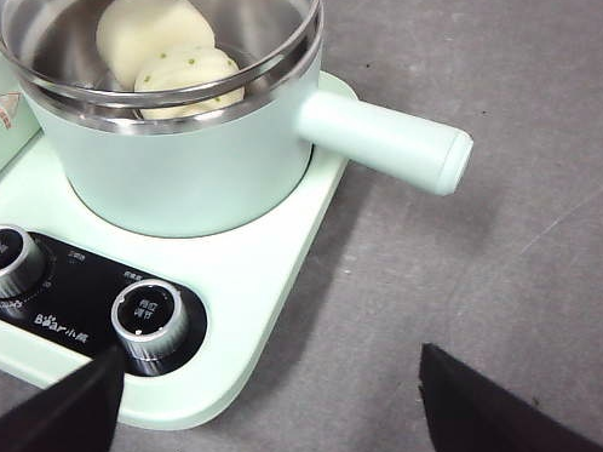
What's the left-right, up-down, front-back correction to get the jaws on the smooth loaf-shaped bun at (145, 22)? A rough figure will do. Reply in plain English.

Head 0.07 meters left, 0.07 meters up and 0.22 meters forward.

